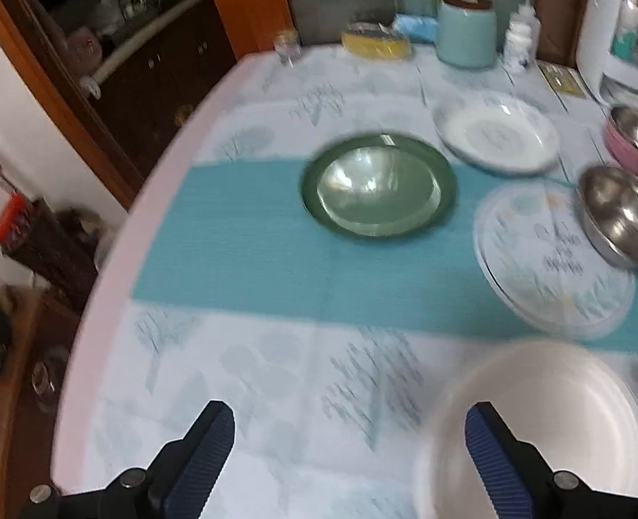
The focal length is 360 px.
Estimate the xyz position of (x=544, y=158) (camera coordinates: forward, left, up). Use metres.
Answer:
(0.394, -0.296, 0.148)

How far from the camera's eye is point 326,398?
11.63 inches

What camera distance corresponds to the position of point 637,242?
0.304 metres

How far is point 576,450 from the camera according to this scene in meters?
0.211

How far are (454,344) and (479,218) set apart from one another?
0.152 meters

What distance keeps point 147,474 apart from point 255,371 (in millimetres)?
261

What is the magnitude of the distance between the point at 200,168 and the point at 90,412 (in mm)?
372

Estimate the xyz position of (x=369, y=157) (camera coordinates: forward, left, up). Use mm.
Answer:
(431, -61, 129)

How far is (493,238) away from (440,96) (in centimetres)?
28.8

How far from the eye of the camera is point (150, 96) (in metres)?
1.332

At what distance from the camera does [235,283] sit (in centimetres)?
38.1

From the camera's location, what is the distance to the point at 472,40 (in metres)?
0.493

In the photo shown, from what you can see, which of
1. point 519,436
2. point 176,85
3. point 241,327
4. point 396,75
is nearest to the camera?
point 519,436

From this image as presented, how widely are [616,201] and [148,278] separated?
599 mm

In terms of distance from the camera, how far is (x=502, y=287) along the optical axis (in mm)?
317

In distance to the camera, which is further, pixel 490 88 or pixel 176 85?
pixel 176 85

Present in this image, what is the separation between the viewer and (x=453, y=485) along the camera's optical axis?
230 mm

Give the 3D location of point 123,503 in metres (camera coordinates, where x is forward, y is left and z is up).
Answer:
(0.056, 0.046, -0.051)

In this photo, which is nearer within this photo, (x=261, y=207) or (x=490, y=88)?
(x=261, y=207)

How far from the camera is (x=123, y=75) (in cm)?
114.8

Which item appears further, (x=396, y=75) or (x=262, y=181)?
(x=396, y=75)

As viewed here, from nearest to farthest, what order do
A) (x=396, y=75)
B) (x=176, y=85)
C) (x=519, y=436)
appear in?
(x=519, y=436), (x=396, y=75), (x=176, y=85)

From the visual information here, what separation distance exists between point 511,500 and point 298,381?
0.857 feet
